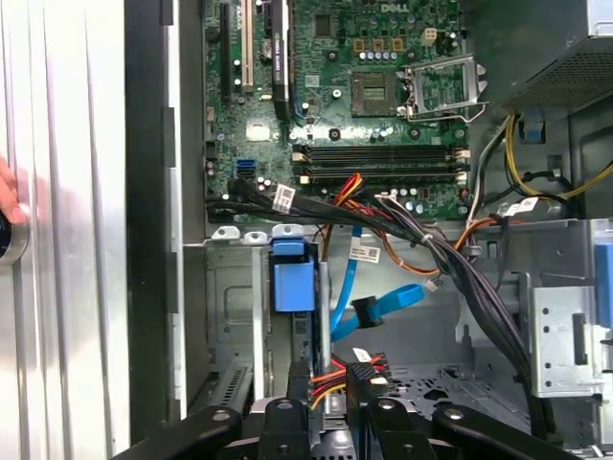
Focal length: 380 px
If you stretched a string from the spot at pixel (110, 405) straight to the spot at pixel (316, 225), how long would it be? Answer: Approx. 10.6 inches.
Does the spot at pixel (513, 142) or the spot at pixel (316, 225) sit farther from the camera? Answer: The spot at pixel (513, 142).
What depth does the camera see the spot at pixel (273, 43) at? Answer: Approx. 11.3 inches.
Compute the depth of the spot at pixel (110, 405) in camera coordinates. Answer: Approx. 14.4 inches.
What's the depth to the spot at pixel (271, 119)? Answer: Approx. 14.0 inches.
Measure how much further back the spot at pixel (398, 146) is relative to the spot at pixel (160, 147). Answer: Approx. 6.2 inches.
